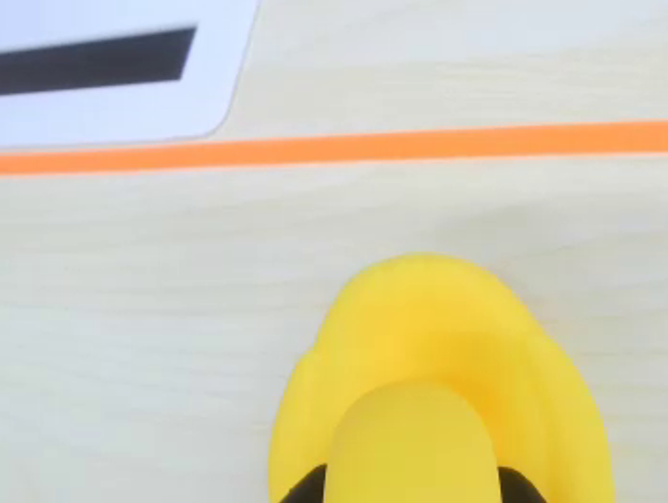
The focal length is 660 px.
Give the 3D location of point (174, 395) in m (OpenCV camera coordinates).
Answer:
(-0.044, 0.040, 0.181)

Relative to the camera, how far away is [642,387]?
0.133 m

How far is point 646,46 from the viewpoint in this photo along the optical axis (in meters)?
0.175

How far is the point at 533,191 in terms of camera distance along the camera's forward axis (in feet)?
0.551

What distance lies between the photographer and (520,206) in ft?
0.549

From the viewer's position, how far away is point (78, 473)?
18.0 cm

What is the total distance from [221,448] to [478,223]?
88mm

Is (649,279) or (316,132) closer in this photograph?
(649,279)

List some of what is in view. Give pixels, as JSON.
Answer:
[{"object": "yellow duck", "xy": [438, 418]}]

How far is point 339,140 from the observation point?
0.671ft

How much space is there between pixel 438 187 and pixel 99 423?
4.54 inches

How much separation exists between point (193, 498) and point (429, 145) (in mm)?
114

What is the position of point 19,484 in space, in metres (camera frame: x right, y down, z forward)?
(-0.088, 0.066, 0.186)

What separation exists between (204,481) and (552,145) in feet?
0.407

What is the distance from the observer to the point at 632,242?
150 mm

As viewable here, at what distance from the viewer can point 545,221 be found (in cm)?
16.2
